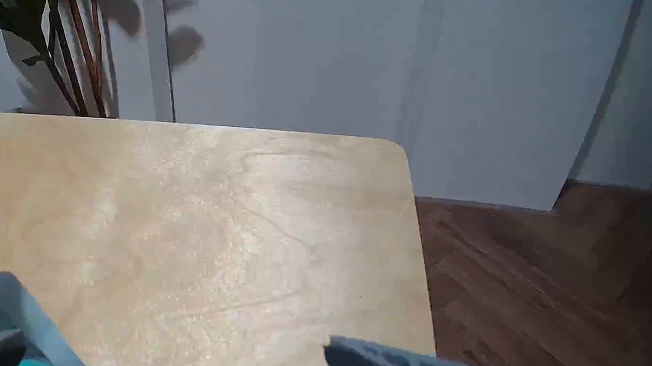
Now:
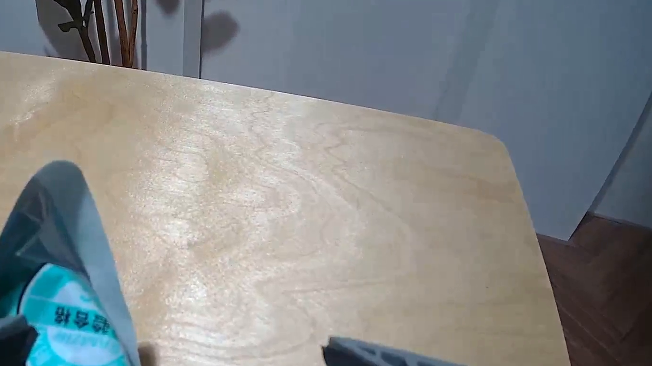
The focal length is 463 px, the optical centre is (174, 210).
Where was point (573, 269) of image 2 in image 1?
[561, 239]
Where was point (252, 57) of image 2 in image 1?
[218, 69]
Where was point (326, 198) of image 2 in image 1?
[223, 225]
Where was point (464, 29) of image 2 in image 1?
[421, 16]
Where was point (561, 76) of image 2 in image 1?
[521, 52]
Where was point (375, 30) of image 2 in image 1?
[334, 28]
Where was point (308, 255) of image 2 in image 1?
[200, 282]
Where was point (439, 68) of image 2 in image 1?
[402, 57]
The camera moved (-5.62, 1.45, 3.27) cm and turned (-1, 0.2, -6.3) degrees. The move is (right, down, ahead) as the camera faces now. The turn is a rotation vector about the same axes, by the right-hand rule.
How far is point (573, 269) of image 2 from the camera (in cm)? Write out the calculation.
In image 1: (561, 239)
Lens distortion: too large to triangulate
Estimated depth ~ 120.2 cm
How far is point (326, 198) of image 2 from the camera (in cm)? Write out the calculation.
In image 1: (223, 225)
Lens distortion: small
Corrected for the turn = (223, 225) rotated by (1, -0.2, 6.3) degrees = (220, 222)
Parallax in x = 220 - 326 = -106 px
Pixels from centre = 220 - 174 = 46 px
Depth = (focal length * move right - pixels from centre * move ahead) / parallax = (463 * (-5.62) - 46 * 3.27) / (-106) = (-2602.06 - 150.42) / (-106) = -2752.48 / (-106) = 26.0 cm
